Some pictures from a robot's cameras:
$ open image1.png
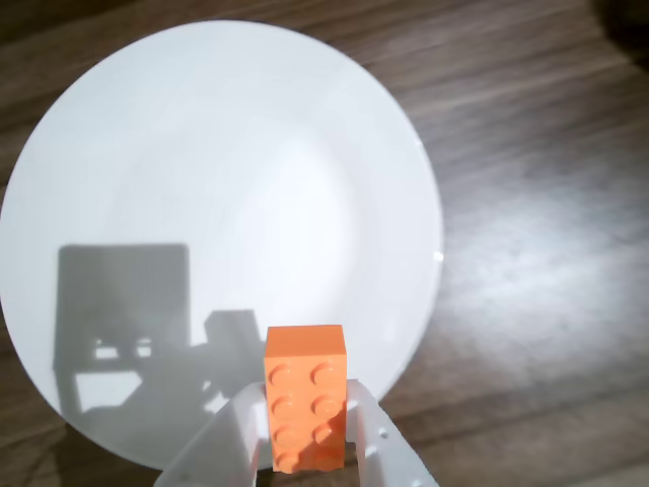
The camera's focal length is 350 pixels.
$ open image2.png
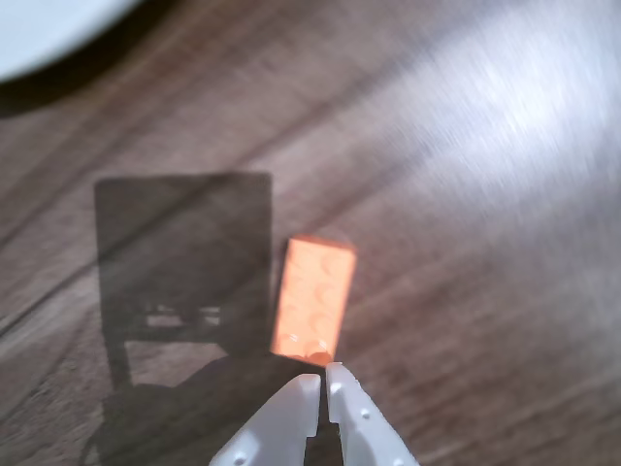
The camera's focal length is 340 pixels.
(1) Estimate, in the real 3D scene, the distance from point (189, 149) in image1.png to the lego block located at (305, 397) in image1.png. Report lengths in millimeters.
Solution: 142mm
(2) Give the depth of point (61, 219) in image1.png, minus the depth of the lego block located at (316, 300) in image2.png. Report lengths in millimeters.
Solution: 82mm
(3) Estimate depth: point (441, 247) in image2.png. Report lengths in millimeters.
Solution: 85mm
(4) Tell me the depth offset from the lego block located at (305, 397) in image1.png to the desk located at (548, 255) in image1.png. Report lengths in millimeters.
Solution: 66mm
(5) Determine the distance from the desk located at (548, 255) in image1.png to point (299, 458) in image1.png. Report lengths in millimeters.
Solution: 131mm
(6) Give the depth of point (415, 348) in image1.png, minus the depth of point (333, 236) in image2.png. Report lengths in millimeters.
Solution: 43mm
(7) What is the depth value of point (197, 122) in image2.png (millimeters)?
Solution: 94mm
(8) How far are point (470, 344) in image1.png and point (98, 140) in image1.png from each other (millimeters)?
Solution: 196mm
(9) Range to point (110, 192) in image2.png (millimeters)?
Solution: 102mm
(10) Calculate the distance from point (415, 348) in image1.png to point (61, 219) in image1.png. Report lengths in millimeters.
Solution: 169mm
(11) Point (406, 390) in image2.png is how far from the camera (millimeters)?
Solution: 91mm
